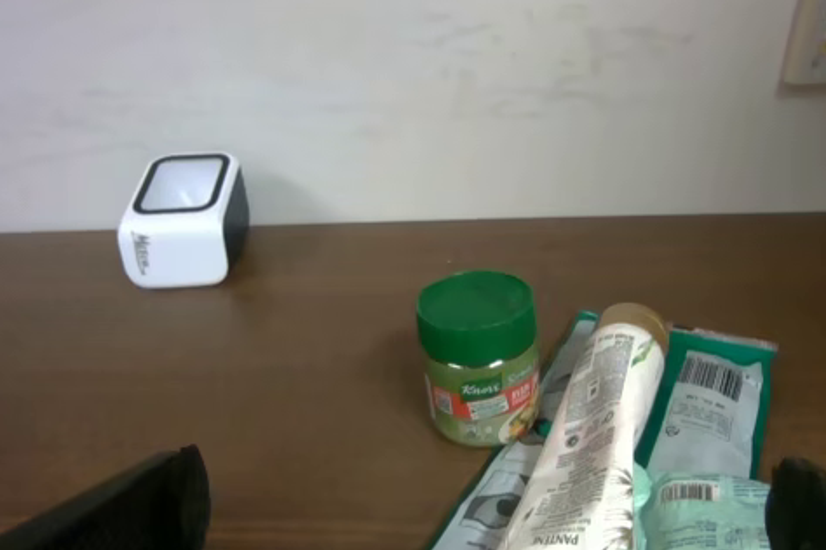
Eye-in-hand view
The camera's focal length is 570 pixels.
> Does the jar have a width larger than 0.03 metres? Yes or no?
Yes.
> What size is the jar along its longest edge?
0.098 metres.
